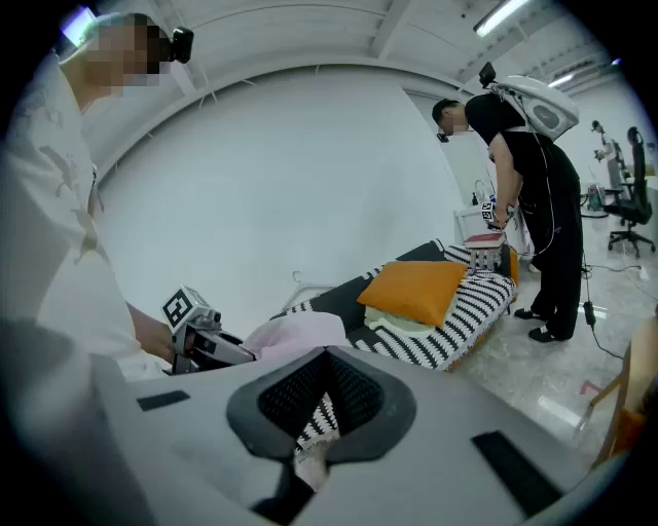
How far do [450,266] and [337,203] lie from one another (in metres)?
0.83

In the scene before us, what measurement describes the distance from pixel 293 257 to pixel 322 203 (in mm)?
431

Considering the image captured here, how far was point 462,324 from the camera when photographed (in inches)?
23.67

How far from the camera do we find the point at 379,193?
3.771ft

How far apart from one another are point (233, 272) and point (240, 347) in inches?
35.70

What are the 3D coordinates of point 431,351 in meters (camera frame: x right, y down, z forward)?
(0.453, 0.393, 0.559)

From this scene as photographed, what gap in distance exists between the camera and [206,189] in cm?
89.0

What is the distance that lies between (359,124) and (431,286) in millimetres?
1421

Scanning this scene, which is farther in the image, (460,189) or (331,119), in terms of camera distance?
(460,189)

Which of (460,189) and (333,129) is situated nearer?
(333,129)

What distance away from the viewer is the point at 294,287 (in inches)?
41.26

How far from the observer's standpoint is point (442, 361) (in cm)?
50.3

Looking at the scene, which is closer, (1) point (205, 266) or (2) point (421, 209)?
(1) point (205, 266)

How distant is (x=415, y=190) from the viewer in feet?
4.00

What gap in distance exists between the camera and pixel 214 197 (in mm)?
909

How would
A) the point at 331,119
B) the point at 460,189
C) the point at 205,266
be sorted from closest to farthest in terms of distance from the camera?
the point at 205,266
the point at 331,119
the point at 460,189

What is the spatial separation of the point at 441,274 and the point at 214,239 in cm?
138.2

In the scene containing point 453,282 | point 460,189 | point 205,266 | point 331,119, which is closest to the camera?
point 453,282

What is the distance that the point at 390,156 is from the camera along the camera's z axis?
3.807 ft

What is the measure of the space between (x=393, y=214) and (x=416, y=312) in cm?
84.0

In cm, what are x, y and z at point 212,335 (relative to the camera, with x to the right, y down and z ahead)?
(-18.6, 11.6, 20.1)

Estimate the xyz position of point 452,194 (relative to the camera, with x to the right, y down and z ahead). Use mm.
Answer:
(1326, -734, 1322)

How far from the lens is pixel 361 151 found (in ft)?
3.63
